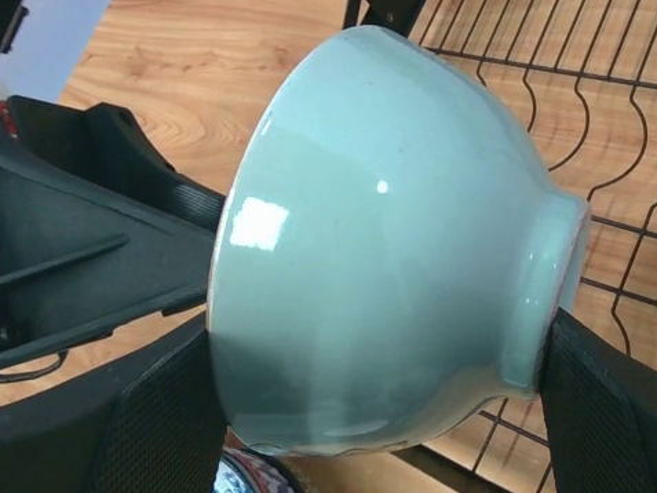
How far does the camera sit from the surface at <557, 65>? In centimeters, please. about 38.8cm
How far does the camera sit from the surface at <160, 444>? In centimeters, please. about 10.4cm
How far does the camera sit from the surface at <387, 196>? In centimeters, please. about 11.5cm
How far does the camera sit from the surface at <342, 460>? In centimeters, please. about 38.6cm
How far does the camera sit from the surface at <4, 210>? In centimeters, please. about 19.6cm
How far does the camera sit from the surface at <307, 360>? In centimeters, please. about 11.9cm
